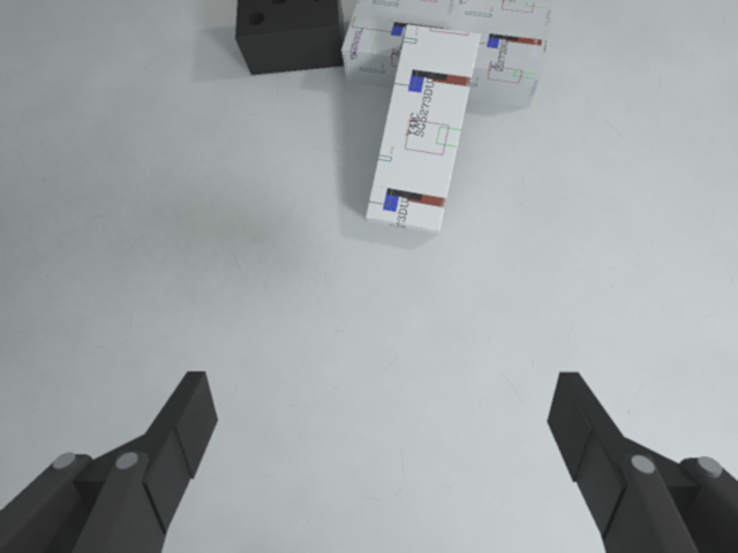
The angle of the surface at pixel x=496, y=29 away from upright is 90°.
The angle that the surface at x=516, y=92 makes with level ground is 90°.
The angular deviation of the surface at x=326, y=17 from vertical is 90°.
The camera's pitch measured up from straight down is 19°.
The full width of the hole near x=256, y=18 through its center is 1.1 centimetres.
